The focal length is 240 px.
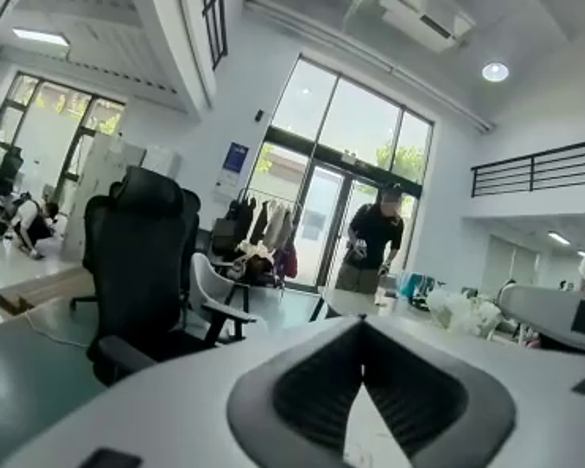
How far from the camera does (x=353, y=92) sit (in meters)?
4.340

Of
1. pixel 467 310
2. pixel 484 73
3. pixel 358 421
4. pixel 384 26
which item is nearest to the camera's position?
pixel 467 310

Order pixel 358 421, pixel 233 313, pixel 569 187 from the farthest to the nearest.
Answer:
pixel 569 187 → pixel 233 313 → pixel 358 421

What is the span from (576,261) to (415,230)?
15.809 feet

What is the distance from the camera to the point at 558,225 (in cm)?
281.7

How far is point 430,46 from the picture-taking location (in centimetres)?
316.3

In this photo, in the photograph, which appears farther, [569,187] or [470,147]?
[470,147]

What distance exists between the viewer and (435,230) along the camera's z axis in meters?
4.498

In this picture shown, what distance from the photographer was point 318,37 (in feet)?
11.661

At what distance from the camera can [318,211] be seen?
14.398ft

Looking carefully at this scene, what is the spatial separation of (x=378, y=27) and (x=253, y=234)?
15.631 feet

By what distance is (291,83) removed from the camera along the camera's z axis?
13.429ft

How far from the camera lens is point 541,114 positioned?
2722mm

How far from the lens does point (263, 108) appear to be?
12.605 ft

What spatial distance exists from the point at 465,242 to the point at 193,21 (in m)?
6.244

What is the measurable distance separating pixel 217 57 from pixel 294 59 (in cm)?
143.4

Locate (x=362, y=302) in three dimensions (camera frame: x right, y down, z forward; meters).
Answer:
(0.469, 0.489, 1.600)

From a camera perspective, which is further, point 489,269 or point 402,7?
point 489,269

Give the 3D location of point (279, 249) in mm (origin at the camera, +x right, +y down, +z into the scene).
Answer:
(-213, 238, 3862)

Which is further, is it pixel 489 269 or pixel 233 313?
pixel 489 269

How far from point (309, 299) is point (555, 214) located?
4.552m

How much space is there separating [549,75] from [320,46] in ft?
16.491

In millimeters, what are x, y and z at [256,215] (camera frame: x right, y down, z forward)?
(-580, -288, 3961)
